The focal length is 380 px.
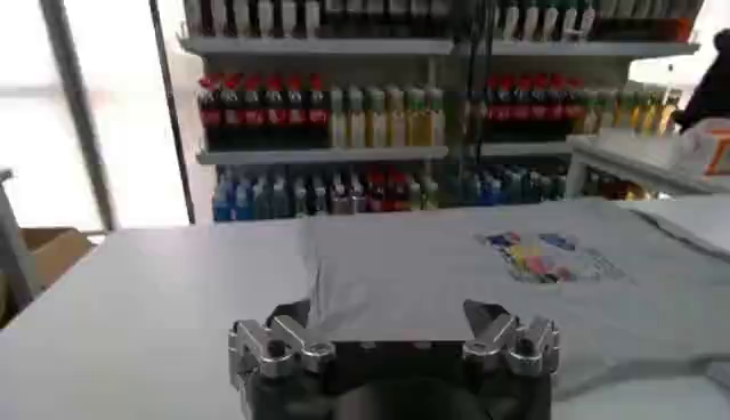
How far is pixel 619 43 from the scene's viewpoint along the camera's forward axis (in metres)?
1.37

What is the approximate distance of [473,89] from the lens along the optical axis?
4.027ft

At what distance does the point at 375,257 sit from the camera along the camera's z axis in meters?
0.51

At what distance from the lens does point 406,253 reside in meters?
0.52

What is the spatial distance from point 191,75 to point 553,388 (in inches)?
66.29

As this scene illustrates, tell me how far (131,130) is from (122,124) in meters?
0.05

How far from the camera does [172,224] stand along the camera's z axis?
2.01 metres

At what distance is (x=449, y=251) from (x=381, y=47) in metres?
0.95

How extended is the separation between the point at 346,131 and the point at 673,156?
99.2 centimetres

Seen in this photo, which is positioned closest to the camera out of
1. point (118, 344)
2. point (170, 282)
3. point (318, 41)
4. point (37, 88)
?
point (118, 344)

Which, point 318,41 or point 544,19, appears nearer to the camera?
point 318,41

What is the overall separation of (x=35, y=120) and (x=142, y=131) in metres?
0.47

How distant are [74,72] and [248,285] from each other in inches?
72.47

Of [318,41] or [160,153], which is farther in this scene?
[160,153]

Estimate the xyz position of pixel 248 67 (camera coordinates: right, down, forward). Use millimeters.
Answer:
(-472, -586, 1499)

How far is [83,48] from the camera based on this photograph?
5.490ft

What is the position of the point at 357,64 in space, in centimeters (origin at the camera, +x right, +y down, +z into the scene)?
(-3.6, -62.8, 157.2)

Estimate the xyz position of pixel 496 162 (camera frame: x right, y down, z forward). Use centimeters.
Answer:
(57.1, -22.7, 164.4)

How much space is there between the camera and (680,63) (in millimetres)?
1598

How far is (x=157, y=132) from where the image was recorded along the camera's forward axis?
72.18 inches

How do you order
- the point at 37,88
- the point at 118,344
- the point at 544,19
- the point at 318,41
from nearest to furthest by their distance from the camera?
the point at 118,344 → the point at 318,41 → the point at 544,19 → the point at 37,88

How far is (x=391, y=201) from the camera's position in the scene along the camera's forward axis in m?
1.44
